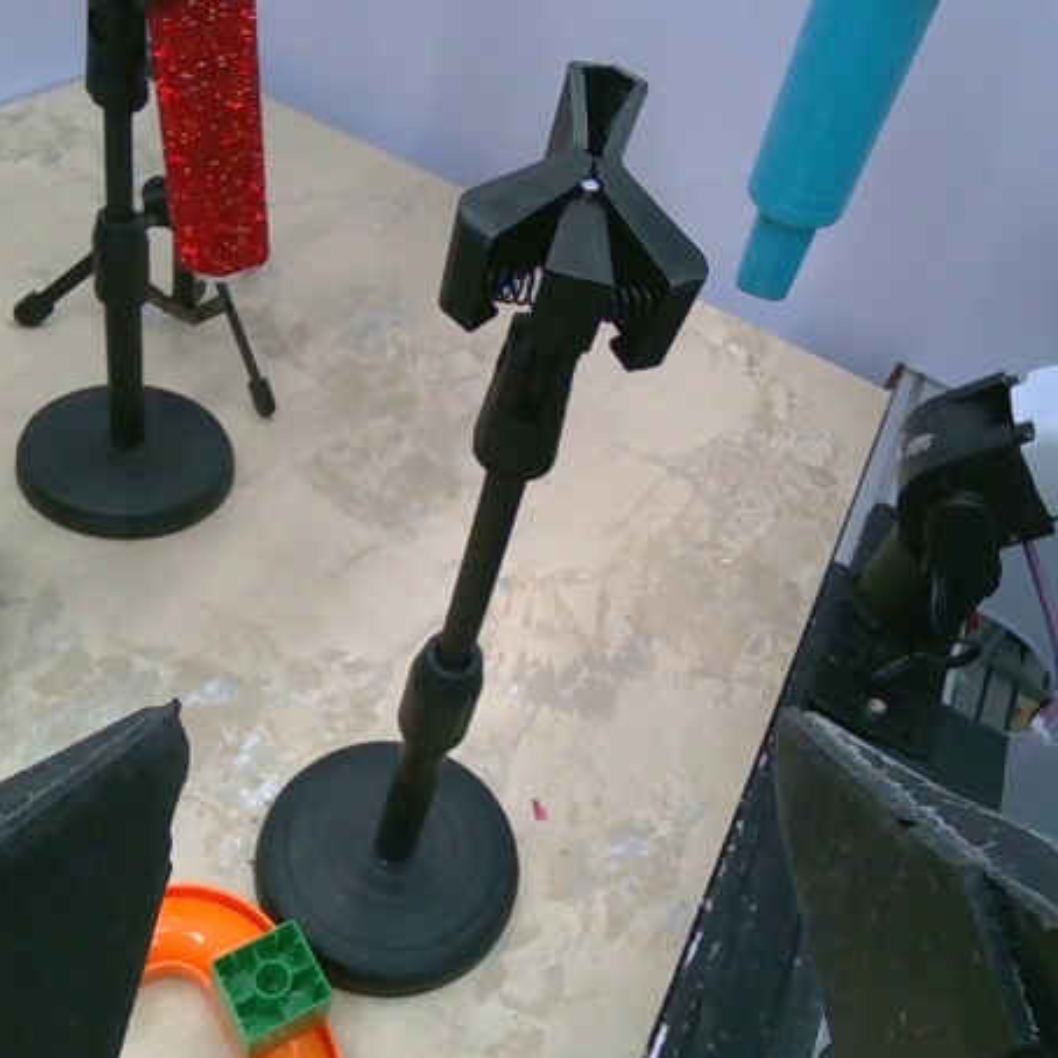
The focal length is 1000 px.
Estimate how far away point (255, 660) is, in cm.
47.7
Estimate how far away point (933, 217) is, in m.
0.737
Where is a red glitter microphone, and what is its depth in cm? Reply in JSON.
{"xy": [206, 82], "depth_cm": 36.6}
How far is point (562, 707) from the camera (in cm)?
50.4
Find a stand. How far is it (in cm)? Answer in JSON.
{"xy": [383, 844], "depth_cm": 40.1}
